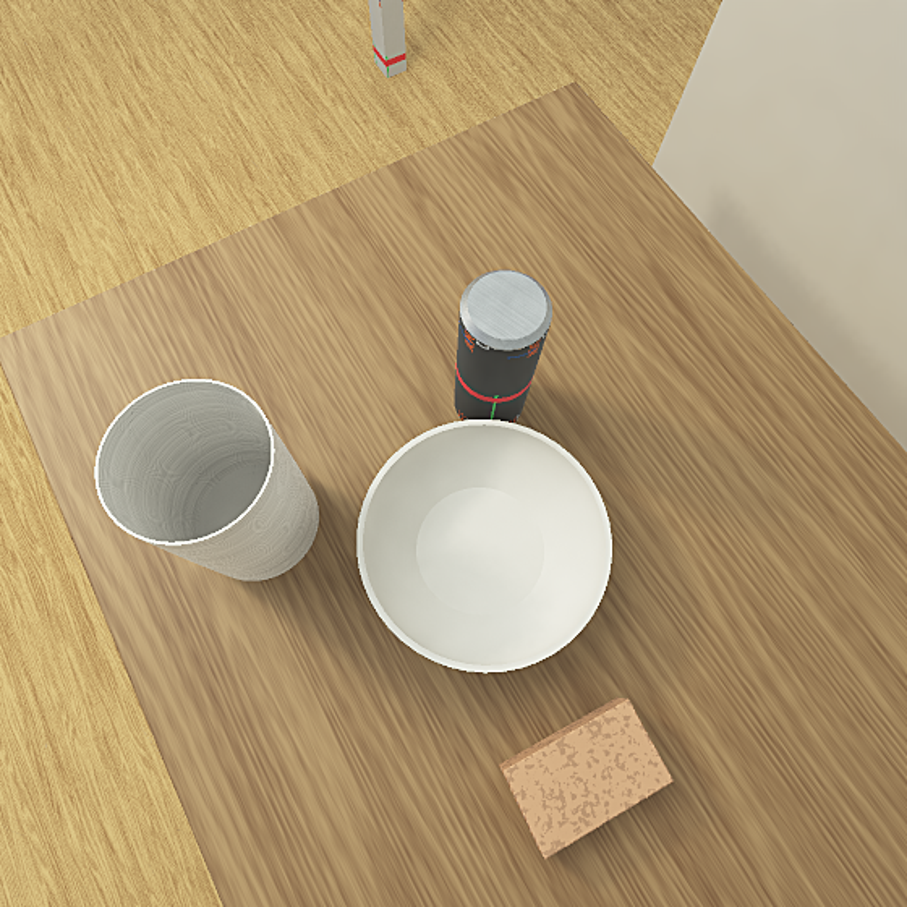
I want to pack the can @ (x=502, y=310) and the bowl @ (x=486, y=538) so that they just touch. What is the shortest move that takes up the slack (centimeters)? roughly 0.8 cm
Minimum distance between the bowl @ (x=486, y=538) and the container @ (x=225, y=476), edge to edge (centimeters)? roughly 3.4 cm
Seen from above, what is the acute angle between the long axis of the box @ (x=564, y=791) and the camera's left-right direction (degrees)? roughly 27°
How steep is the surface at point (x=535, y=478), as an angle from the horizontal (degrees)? roughly 42°
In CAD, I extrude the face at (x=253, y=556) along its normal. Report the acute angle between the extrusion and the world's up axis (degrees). roughly 89°
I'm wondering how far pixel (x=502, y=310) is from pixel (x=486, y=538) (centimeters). roughly 16.3 cm
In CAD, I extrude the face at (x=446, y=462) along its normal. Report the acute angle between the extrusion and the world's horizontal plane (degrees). roughly 45°
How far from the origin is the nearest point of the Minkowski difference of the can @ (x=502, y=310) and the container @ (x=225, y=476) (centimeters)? roughly 11.9 cm
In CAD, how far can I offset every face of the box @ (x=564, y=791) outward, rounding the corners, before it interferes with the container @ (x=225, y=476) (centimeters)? roughly 18.6 cm
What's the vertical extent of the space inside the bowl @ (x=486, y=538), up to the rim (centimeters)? roughly 4.0 cm
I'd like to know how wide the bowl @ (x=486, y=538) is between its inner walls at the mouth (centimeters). roughly 15.4 cm
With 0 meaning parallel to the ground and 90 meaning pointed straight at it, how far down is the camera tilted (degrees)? roughly 70°
